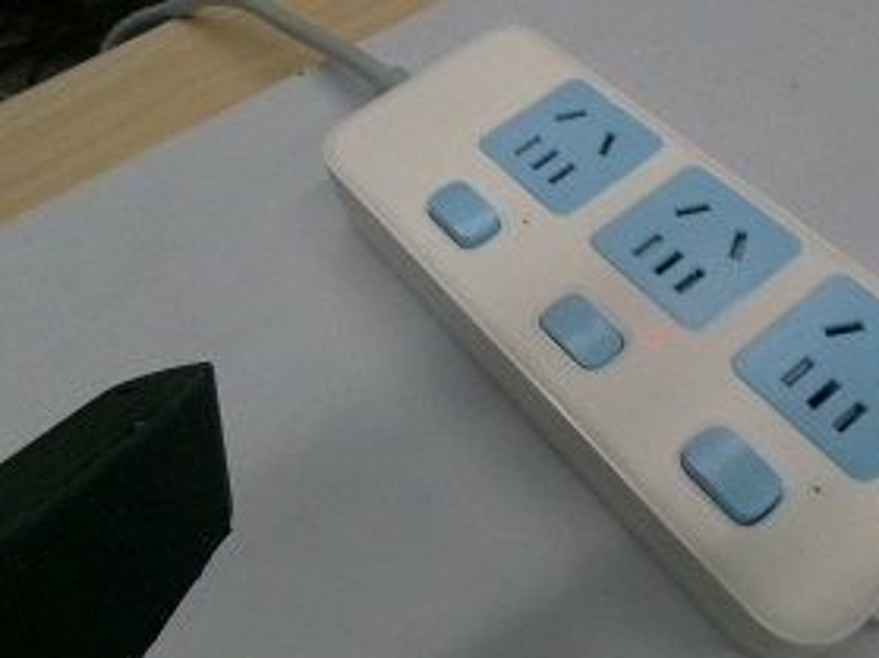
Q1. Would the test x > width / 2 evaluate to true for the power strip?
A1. Yes.

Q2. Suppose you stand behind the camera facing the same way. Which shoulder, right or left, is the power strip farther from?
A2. Left.

